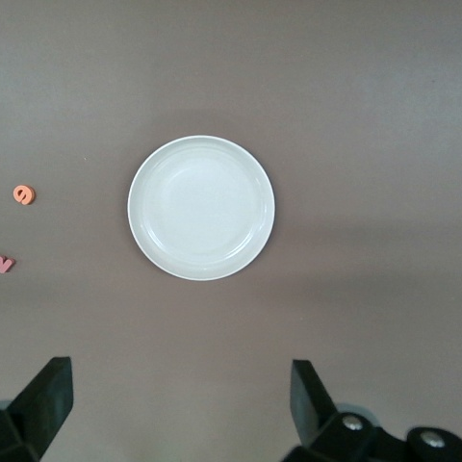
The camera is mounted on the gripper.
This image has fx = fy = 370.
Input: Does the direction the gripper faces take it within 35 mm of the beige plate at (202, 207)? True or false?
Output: False.
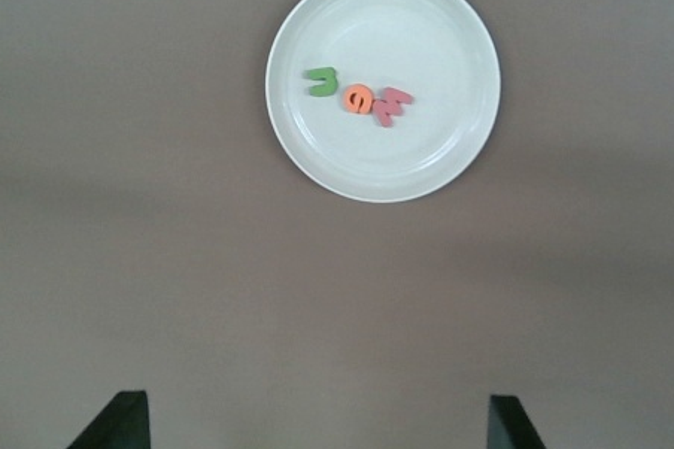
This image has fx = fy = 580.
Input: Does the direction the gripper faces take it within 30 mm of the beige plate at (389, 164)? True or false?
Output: False.
